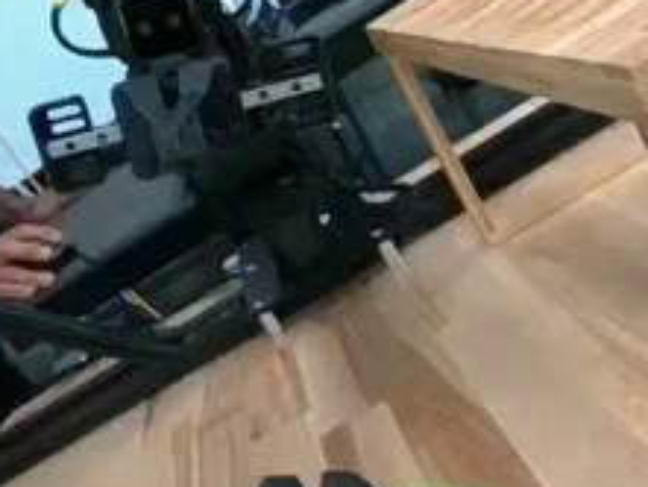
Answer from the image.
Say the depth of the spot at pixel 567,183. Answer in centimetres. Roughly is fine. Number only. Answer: 71
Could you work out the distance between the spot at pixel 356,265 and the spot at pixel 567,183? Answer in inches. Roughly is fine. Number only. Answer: 7
